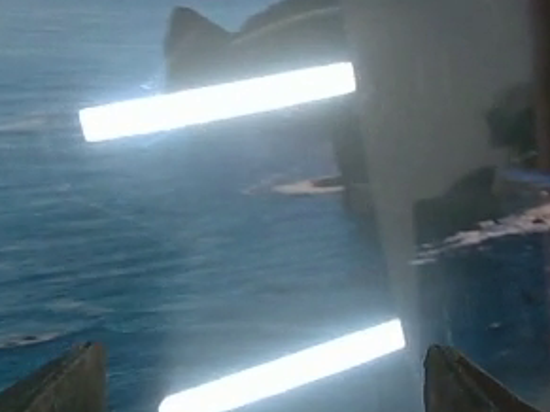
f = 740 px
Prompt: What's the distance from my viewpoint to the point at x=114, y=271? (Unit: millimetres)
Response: 207 mm

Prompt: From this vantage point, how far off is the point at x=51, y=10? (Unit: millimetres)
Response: 203 mm

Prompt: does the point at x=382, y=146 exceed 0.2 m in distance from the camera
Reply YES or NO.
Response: YES

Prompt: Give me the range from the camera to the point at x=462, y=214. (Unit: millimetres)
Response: 253 mm

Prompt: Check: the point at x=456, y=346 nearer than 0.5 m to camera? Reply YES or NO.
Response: YES

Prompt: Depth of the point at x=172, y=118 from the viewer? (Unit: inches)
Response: 8.4 in

